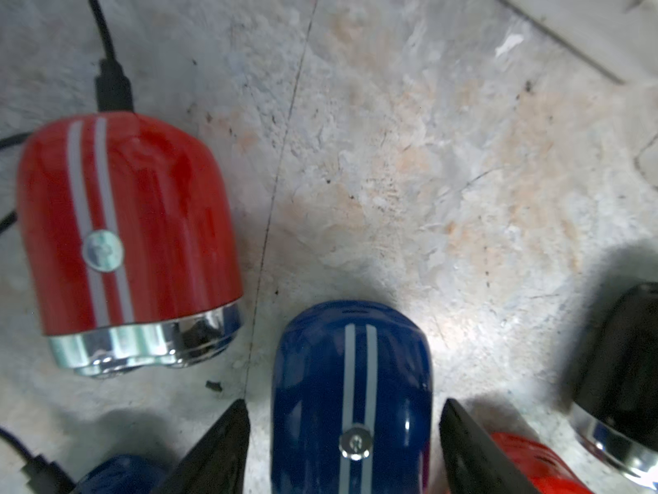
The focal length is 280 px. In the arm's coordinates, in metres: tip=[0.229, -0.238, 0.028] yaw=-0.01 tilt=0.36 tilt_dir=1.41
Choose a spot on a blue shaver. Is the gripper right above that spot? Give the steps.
Blue shaver: pixel (351, 384)
Spot straight below the gripper: (344, 407)
Offset right in the image: about 0.001 m
Offset up in the image: about 0.015 m
Image right, in the arm's axes = (cos(yaw), sin(yaw)) = (cos(-0.01), sin(-0.01)) = (1.000, -0.010)
Image up, in the arm's axes = (-sin(yaw), cos(yaw)) = (0.010, 1.000)
Move = offset right * image right + offset up * image up = 0.001 * (1.000, -0.010) + 0.015 * (0.010, 1.000) = (0.001, 0.015) m
New position = tip + move = (0.229, -0.238) + (0.001, 0.015) = (0.230, -0.223) m
Length of the move = sqrt(0.001^2 + 0.015^2) = 0.015 m
Lined up (within 0.02 m)? 0.015 < 0.02, so yes
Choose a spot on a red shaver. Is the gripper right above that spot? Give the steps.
Red shaver: pixel (126, 240)
Spot straight below the gripper: (344, 407)
Offset right in the image: about -0.060 m
Offset up in the image: about 0.055 m
Image right, in the arm's axes = (cos(yaw), sin(yaw)) = (cos(-0.01), sin(-0.01)) = (1.000, -0.010)
Image up, in the arm's axes = (-sin(yaw), cos(yaw)) = (0.010, 1.000)
Move = offset right * image right + offset up * image up = -0.060 * (1.000, -0.010) + 0.055 * (0.010, 1.000) = (-0.059, 0.056) m
New position = tip + move = (0.229, -0.238) + (-0.059, 0.056) = (0.170, -0.182) m
Length of the move = sqrt((-0.059)^2 + 0.056^2) = 0.081 m
Lined up (within 0.02 m)? 0.081 >= 0.02, so no
